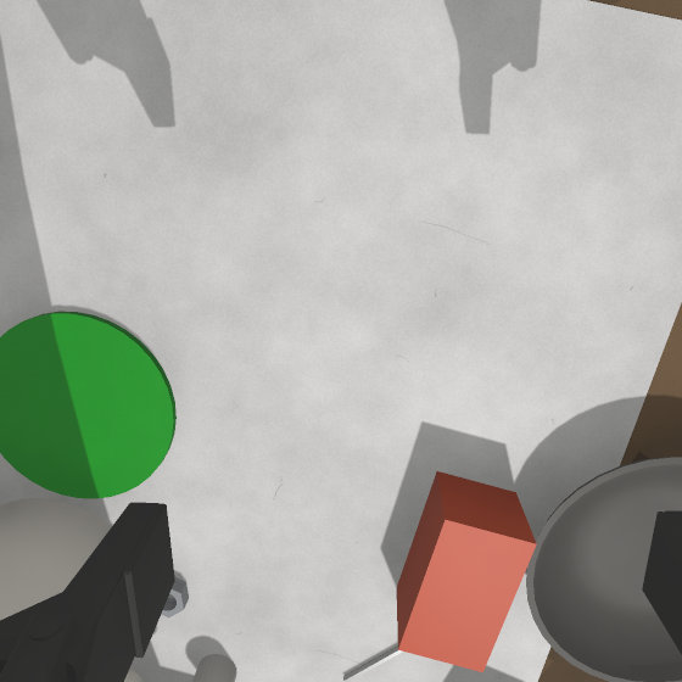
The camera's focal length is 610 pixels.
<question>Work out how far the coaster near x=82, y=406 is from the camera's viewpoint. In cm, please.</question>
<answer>26.8 cm.</answer>
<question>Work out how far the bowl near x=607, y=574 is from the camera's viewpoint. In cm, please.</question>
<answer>27.4 cm.</answer>
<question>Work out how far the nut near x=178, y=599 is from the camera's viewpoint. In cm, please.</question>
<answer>28.9 cm.</answer>
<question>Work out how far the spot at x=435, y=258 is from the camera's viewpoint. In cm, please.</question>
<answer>24.4 cm.</answer>
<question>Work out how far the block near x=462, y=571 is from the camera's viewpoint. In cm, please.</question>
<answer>23.9 cm.</answer>
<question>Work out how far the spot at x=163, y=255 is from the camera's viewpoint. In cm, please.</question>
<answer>25.1 cm.</answer>
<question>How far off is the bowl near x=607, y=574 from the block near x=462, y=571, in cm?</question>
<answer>8.1 cm.</answer>
